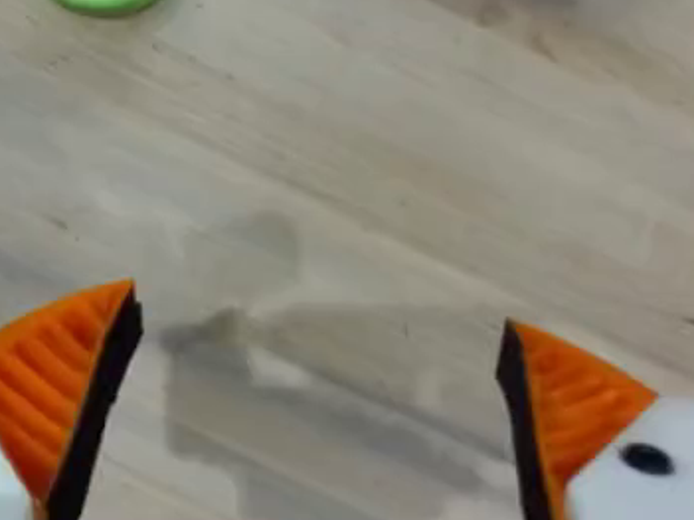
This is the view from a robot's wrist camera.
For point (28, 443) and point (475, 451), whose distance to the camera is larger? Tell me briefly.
Looks like point (475, 451).
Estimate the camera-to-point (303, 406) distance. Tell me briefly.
About 40.5 centimeters from the camera.
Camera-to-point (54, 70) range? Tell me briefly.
40.0 centimeters.
